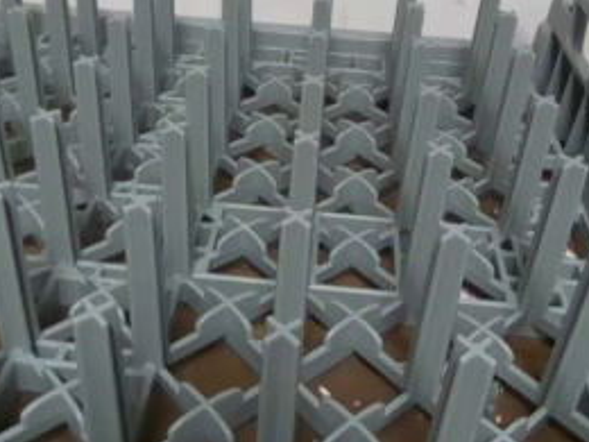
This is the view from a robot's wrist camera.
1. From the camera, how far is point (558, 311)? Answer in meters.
0.322 meters
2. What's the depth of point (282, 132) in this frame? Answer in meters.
0.436 meters
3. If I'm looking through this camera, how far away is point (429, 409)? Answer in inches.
11.4 inches
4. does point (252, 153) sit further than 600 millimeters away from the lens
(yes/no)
No
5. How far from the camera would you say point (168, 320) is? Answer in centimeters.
31.0 centimeters
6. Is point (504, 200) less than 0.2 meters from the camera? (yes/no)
No
